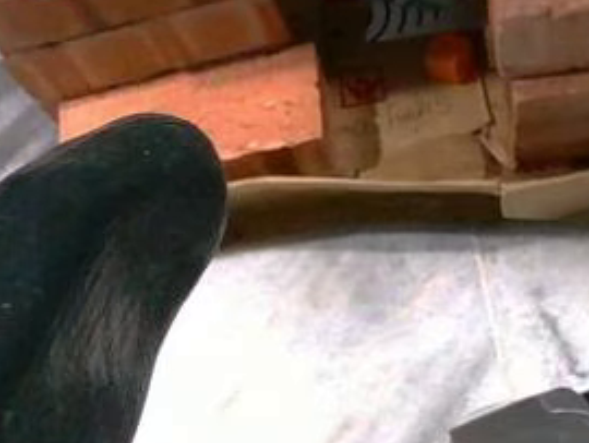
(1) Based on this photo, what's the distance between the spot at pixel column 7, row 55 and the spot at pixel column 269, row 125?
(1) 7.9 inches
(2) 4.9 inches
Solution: (1)
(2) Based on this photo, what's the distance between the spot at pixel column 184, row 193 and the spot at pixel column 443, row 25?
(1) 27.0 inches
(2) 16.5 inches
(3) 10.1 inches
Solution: (1)
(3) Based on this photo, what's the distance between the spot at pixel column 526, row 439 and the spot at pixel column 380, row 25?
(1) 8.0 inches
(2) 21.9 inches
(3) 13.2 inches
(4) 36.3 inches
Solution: (2)
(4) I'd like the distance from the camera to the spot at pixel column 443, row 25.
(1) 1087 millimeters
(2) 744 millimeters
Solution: (2)
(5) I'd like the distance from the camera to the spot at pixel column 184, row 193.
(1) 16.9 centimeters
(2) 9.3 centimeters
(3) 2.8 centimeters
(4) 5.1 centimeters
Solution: (2)
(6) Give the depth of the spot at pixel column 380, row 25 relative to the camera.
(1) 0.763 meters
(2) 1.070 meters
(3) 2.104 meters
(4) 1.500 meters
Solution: (1)
